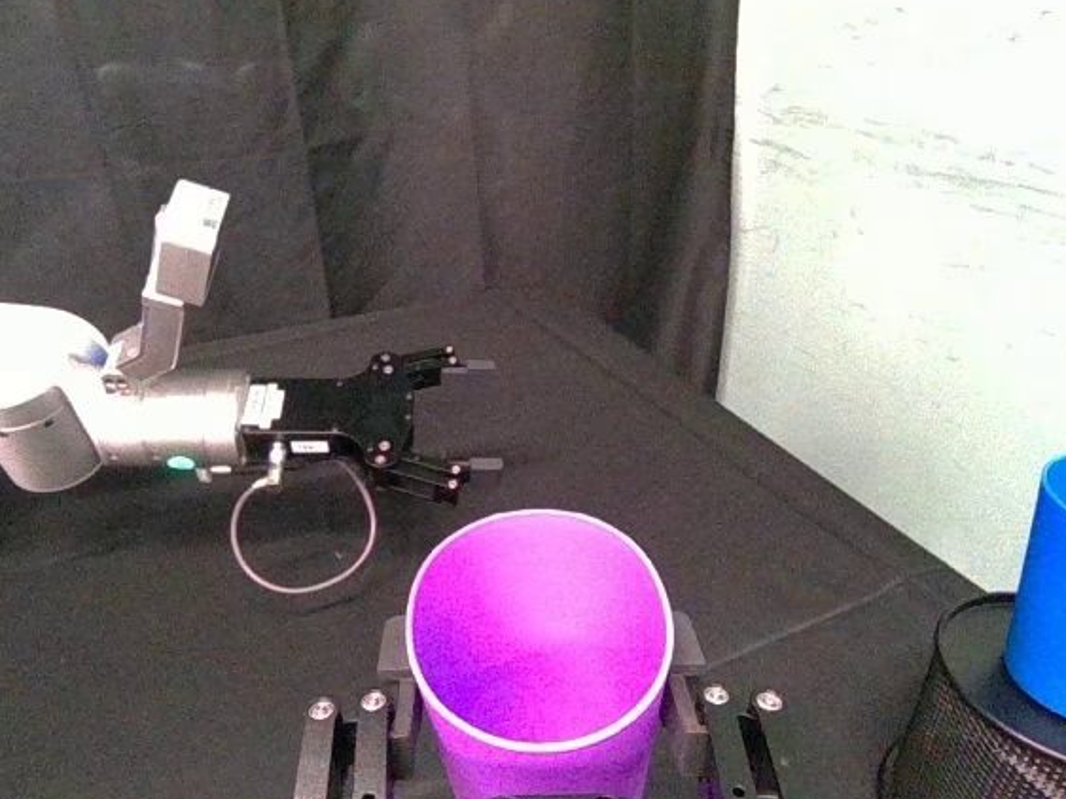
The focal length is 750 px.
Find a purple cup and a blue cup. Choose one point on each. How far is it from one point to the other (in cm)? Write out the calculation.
Purple cup: at (536, 618), depth ≈ 17.2 cm
Blue cup: at (1049, 627), depth ≈ 25.4 cm
Gap across the image ≈ 18.5 cm
Depth gap = 25.4 − 17.2 = 8.2 cm
Straight-line distance = √(gap across the image² + depth gap²) = √(18.5² + 8.2²) = 20.2 cm
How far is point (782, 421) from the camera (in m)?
0.980
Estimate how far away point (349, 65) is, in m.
0.750
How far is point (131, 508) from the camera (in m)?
0.551
